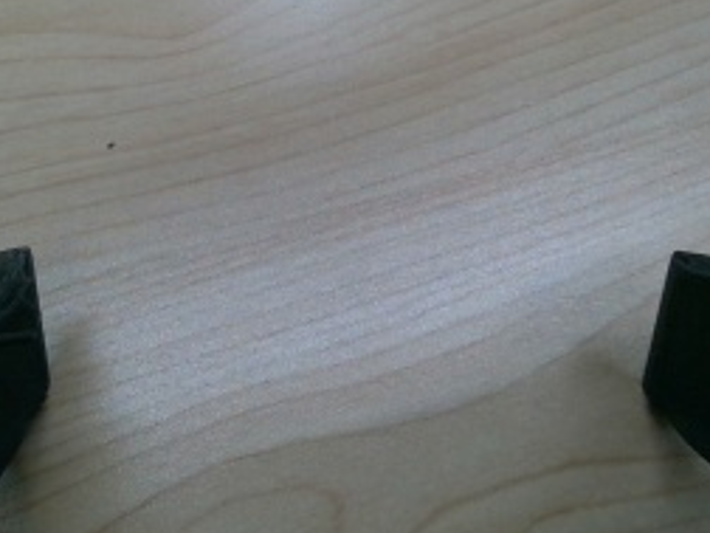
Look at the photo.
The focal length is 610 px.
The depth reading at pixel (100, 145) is 11.0 centimeters.
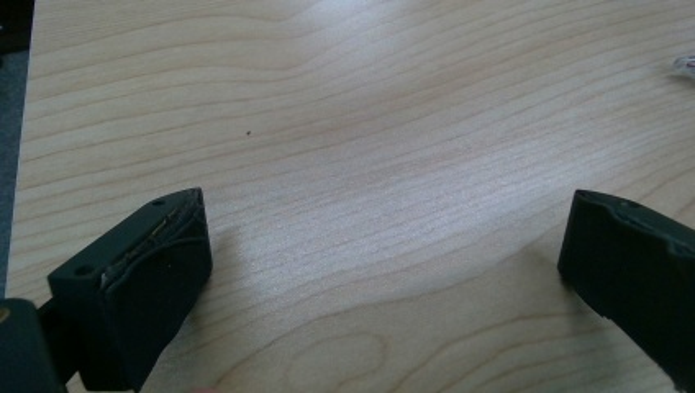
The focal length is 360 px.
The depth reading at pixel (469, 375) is 8.5 centimeters.
